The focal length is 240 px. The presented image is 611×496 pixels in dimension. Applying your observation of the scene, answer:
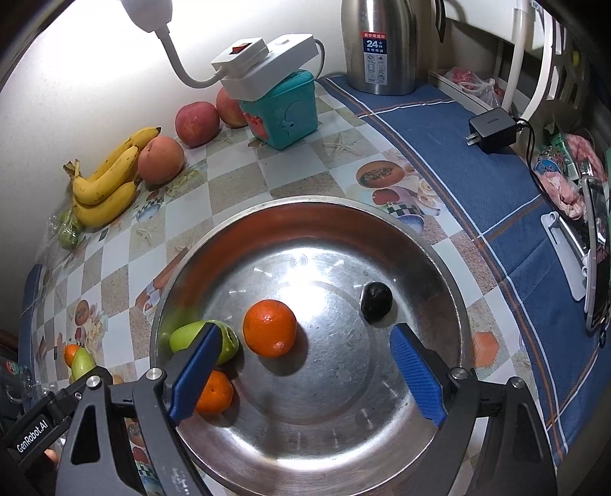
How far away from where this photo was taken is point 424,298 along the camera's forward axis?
0.154 m

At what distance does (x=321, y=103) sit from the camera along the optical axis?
310mm

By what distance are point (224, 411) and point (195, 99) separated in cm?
45.4

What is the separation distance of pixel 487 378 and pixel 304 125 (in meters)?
0.328

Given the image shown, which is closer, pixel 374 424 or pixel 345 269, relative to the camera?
pixel 374 424

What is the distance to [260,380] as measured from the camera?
16.3 centimetres

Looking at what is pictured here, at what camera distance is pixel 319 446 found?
13.4 cm

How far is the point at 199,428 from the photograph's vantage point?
0.448 feet

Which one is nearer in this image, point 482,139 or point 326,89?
point 482,139

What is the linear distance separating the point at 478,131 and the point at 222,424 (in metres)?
0.423

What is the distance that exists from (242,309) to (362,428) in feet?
0.447

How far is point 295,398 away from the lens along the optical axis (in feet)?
0.505

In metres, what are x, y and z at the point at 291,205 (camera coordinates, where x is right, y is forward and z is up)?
(-0.011, 0.188, 0.047)

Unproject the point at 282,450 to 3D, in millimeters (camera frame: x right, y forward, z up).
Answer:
(-17, 136, -143)

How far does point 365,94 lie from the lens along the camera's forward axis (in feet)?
1.017

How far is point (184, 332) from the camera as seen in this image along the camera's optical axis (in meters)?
0.155
